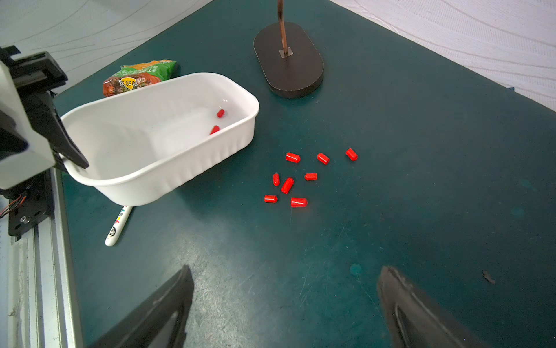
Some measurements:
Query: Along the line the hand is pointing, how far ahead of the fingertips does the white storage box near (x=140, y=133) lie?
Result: 0.253m
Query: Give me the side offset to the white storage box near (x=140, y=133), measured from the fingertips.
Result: 0.240m to the left
